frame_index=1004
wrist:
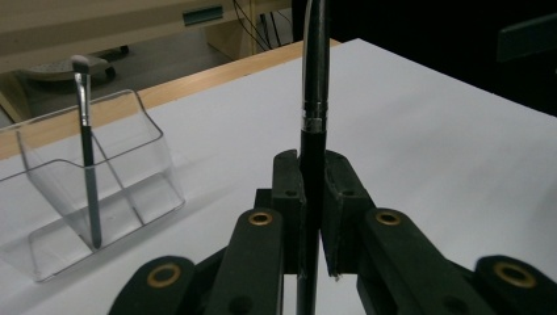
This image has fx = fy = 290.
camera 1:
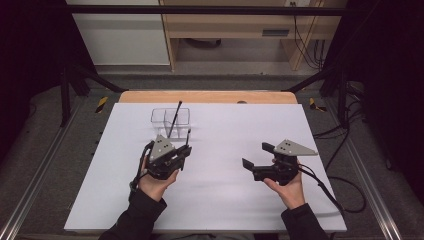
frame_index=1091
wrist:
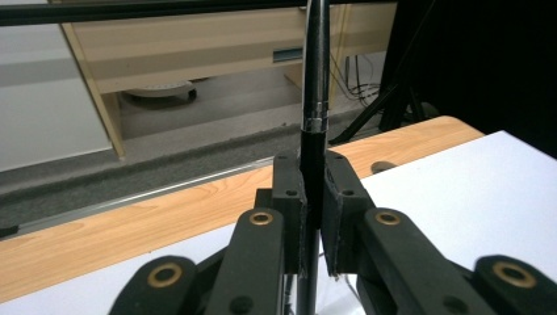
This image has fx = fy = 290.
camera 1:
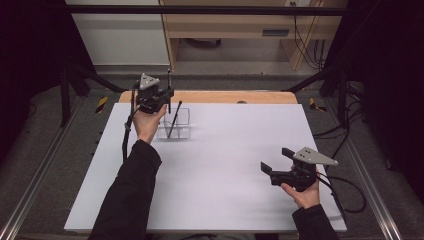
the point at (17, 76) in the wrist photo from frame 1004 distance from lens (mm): 1559
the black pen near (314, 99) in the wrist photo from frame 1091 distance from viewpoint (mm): 88
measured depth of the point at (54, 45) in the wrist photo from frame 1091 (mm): 978
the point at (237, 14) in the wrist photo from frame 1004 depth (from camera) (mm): 1547
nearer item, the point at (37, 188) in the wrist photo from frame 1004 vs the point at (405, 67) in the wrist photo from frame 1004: point at (37, 188) in the wrist photo from frame 1004
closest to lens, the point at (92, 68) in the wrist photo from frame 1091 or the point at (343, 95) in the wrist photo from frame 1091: point at (92, 68) in the wrist photo from frame 1091
